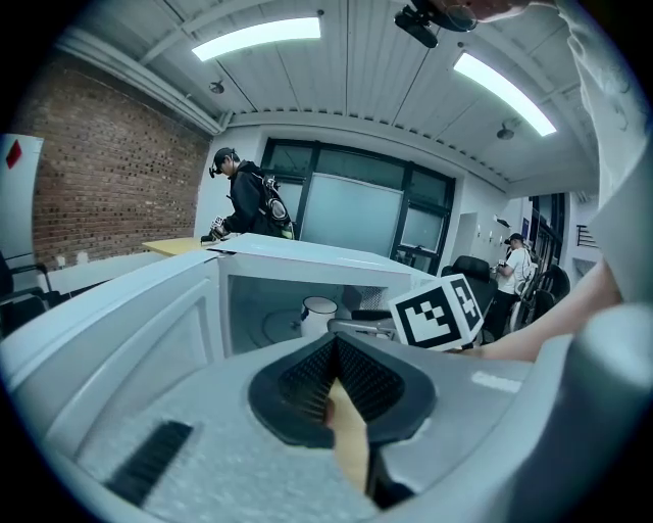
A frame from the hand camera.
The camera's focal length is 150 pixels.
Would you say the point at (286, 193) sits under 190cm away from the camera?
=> No.
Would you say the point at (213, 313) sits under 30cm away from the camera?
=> Yes.
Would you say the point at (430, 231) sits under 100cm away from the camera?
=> No.
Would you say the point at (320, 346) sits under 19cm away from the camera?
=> Yes.
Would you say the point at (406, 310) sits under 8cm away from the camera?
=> No.
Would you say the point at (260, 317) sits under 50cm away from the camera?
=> Yes.
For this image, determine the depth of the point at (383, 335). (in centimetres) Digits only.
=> 17.8
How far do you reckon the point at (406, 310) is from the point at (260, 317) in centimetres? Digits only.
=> 36.1
